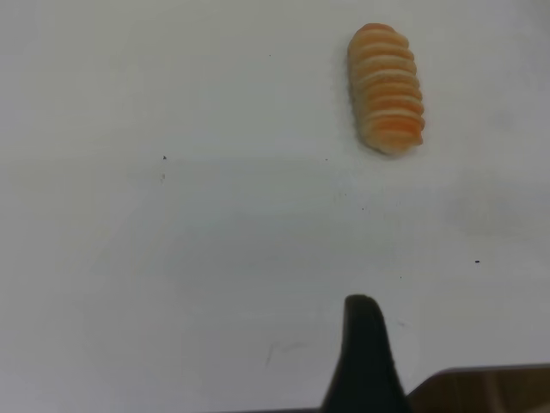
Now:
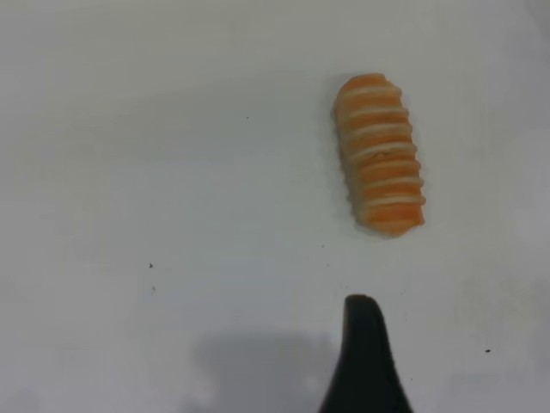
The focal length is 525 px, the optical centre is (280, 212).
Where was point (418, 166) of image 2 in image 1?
[421, 97]
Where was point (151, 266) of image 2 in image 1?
[164, 158]
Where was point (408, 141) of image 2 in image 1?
[412, 74]
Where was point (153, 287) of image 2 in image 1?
[163, 176]
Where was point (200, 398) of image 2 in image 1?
[194, 274]
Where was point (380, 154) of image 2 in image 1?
[386, 77]
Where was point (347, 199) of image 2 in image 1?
[352, 125]
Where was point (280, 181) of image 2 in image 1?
[292, 105]
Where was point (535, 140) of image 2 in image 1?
[526, 99]
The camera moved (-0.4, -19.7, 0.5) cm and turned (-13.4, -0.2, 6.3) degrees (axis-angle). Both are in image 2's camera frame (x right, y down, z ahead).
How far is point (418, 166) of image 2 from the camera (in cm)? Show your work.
In image 1: (421, 97)
Lens distortion: small
With the camera's turn undone = (421, 97) rotated by (13.4, 0.2, -6.3) degrees = (414, -58)
Parallax in y = -58 - 166 = -224 px
Pixels from centre = -58 - 212 = -270 px
Depth = (focal length × move down - pixels from centre × move ahead) / parallax = (525 × (-19.7) - (-270) × 0.5) / (-224) = (-10342.5 - (-135)) / (-224) = -10207.5 / (-224) = 45.6 cm
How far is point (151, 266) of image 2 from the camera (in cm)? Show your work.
In image 1: (164, 158)
Lens distortion: small
With the camera's turn undone = (164, 158) rotated by (13.4, 0.2, -6.3) degrees = (148, 43)
Parallax in y = 43 - 266 = -223 px
Pixels from centre = 43 - 212 = -169 px
Depth = (focal length × move down - pixels from centre × move ahead) / parallax = (525 × (-19.7) - (-169) × 0.5) / (-223) = (-10342.5 - (-84.5)) / (-223) = -10258 / (-223) = 46.0 cm
